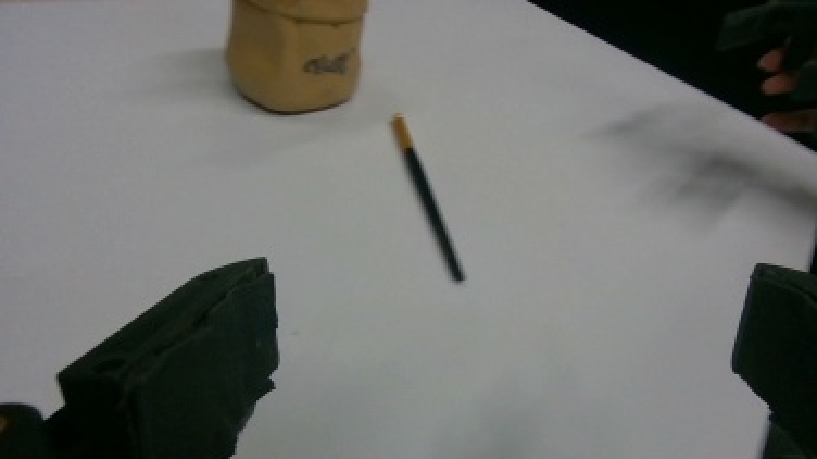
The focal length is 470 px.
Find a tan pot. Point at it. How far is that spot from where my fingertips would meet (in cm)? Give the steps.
Where the fingertips would meet: pixel (503, 288), depth ≈ 11.2 cm
Tan pot: pixel (296, 38), depth ≈ 26.7 cm
Forward = object depth - fingertip depth = 26.7 - 11.2 = 15.5 cm
Right of the fingertips ≈ -10.3 cm
Down from the fingertips ≈ -13.4 cm
Total distance = √(forward² + right² + down²) = √(15.5² + (-10.3)² + (-13.4)²) = 22.9 cm
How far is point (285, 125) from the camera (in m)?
0.289
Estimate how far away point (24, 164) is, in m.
0.211
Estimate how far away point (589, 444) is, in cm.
18.5
